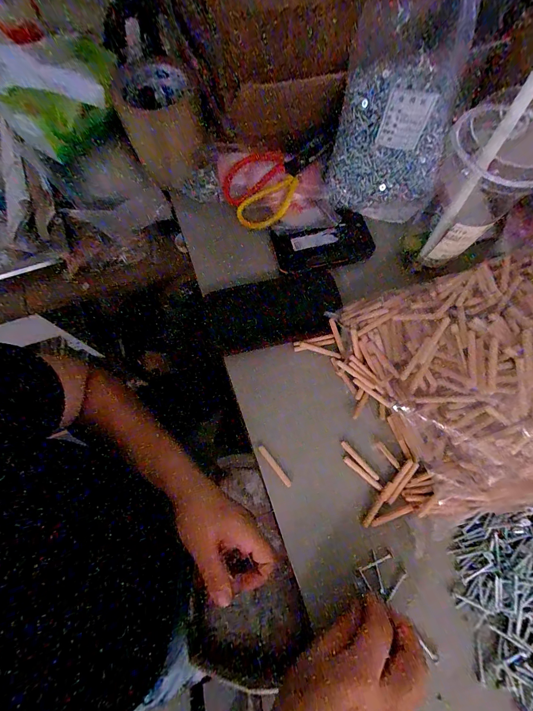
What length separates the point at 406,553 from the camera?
292 mm

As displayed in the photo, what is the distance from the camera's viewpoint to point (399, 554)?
29.1cm

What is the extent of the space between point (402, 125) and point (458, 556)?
42.9 centimetres

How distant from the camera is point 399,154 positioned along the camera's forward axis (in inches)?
13.38

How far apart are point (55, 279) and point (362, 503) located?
478 millimetres

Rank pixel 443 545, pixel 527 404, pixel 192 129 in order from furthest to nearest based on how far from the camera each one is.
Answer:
pixel 192 129, pixel 443 545, pixel 527 404

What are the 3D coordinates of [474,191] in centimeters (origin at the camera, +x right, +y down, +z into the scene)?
(20.7, -16.4, 30.8)

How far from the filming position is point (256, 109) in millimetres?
358

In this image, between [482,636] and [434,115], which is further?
[434,115]

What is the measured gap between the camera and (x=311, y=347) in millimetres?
358

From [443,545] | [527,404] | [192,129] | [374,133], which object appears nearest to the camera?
[527,404]

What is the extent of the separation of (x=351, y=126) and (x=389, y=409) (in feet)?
1.02

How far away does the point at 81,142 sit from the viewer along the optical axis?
0.37 metres

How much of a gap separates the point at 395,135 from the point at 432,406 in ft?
0.93

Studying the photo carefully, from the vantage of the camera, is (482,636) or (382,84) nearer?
(482,636)

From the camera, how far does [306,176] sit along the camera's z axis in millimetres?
398

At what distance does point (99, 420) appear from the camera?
409 millimetres

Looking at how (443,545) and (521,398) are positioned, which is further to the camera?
(443,545)

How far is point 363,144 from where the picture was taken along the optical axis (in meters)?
0.34

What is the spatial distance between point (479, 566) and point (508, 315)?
23.4 centimetres

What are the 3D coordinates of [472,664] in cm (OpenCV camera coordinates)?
(17.8, 26.7, 26.7)

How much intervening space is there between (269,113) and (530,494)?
0.48 metres

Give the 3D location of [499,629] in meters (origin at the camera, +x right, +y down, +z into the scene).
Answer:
(0.206, 0.243, 0.274)
